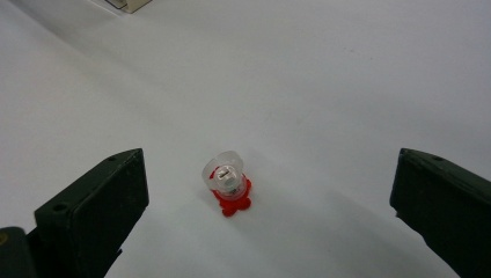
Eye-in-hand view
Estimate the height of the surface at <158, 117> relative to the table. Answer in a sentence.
Its height is 0.000 m.
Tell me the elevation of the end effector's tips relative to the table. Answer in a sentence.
The drop is 0.026 m.
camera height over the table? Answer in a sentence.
It's 0.124 m up.
